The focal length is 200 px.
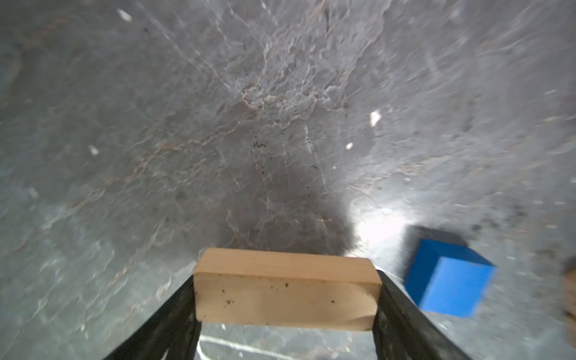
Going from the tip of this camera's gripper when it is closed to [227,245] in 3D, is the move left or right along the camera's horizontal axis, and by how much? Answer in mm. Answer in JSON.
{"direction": "left", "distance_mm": 31}

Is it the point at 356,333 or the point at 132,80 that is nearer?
the point at 132,80

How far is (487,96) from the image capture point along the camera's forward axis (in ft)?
0.305

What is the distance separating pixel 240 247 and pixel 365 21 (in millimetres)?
115

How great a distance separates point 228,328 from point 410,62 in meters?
0.164

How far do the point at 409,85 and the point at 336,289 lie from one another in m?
0.089

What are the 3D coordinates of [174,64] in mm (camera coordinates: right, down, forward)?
(-49, -43, 88)

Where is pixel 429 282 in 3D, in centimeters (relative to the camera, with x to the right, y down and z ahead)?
(6.9, 5.2, 9.9)

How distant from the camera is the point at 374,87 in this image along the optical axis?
91mm

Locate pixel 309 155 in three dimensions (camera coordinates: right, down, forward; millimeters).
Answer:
(10, -7, 97)

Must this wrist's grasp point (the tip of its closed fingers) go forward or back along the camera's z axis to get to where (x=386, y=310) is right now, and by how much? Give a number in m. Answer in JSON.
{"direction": "back", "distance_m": 0.021}

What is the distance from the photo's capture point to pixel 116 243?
0.107 meters

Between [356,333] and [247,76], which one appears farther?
[356,333]

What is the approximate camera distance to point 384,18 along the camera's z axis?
85 millimetres

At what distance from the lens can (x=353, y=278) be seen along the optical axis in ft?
0.263

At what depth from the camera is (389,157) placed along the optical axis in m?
0.098

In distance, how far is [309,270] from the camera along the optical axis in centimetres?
8.2

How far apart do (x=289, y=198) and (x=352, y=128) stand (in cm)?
4.4

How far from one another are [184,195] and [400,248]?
11.7 cm

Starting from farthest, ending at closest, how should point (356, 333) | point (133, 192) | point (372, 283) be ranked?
point (356, 333)
point (133, 192)
point (372, 283)

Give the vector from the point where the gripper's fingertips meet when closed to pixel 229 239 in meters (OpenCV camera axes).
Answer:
(-0.030, -0.017, 0.013)

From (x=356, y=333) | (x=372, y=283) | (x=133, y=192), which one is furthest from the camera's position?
(x=356, y=333)

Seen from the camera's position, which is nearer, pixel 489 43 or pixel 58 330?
pixel 489 43

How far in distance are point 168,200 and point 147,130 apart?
3.3cm

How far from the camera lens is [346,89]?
3.58 inches

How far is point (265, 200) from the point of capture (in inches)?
4.02

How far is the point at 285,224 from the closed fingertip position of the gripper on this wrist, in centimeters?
2.7
